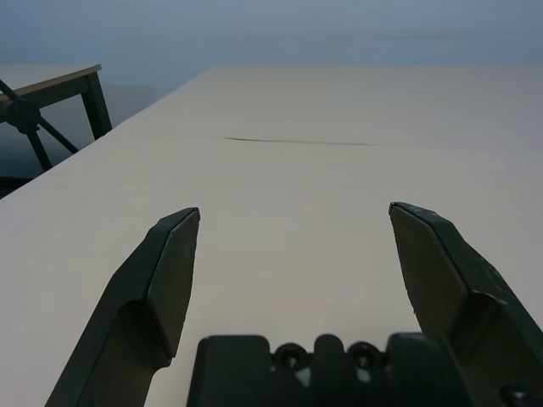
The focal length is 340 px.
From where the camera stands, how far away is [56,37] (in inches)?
47.66

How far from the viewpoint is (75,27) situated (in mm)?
1168

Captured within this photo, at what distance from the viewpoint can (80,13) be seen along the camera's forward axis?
1132 mm

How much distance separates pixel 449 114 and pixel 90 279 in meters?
0.56

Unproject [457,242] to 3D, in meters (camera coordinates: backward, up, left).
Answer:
(-0.089, -0.010, -0.049)

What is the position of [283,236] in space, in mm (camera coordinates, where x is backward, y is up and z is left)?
(-273, -26, -10)

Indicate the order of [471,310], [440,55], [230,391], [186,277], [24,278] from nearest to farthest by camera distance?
[230,391] → [471,310] → [186,277] → [24,278] → [440,55]

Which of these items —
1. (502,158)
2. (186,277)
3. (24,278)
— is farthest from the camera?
(502,158)

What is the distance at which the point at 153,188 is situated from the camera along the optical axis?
34.8 centimetres

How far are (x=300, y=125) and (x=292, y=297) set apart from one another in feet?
1.17

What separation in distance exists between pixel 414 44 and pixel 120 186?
0.82 meters

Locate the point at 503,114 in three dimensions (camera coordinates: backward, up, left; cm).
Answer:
(-54.3, 14.7, -37.6)

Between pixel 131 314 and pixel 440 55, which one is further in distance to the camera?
pixel 440 55

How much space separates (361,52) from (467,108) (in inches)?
16.81

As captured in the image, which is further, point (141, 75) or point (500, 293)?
point (141, 75)

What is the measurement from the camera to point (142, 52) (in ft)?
3.77

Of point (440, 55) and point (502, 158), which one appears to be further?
point (440, 55)

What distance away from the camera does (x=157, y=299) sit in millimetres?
81

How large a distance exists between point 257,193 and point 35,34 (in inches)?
54.04

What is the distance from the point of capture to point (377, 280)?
229mm

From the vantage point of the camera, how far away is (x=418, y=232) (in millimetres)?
100

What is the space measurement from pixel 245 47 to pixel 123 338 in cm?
106.3

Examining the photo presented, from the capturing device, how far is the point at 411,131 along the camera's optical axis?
1.596 feet
